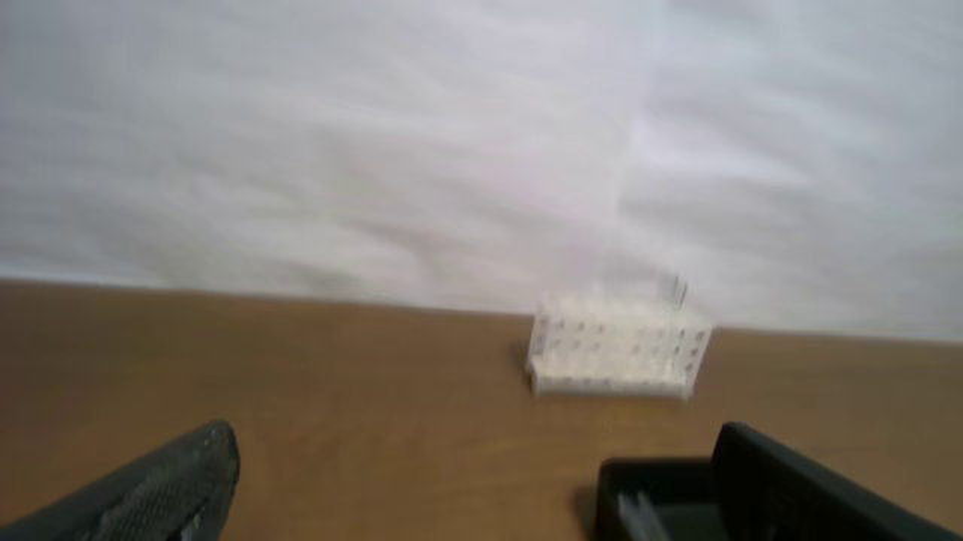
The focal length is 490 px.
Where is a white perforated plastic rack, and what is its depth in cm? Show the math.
Pixel: (617, 346)
Edges: (532, 343), (705, 348)
Apparent span = sqrt((705 - 532)**2 + (348 - 343)**2) = 173 px
Real span ~ 18.7 cm
Distance from the camera = focal length * real span / apparent span = 490 * 18.7 / 173 = 53.0 cm
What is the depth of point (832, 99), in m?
0.637
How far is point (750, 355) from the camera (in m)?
0.669
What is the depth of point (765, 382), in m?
0.600
